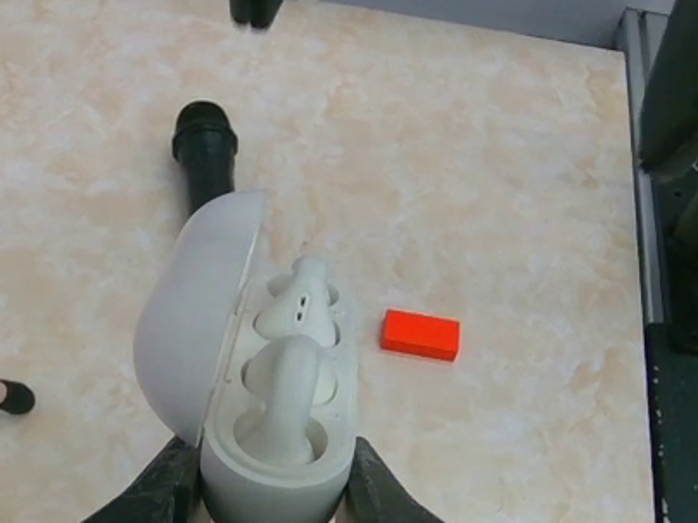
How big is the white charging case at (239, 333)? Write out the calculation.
Physical size ~ 5.4 cm
Endpoints: (183, 232), (336, 507)
Apparent size = sqrt((336 - 183)**2 + (507 - 232)**2) = 315 px
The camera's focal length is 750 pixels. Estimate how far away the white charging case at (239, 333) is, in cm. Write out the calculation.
Distance = focal length * physical size / apparent size = 750 * 5.4 / 315 = 12.9 cm
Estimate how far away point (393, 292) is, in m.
0.533
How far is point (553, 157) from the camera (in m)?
0.618
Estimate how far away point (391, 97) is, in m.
0.651
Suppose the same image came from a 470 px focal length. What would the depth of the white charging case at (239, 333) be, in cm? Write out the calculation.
Distance = focal length * physical size / apparent size = 470 * 5.4 / 315 = 8.1 cm
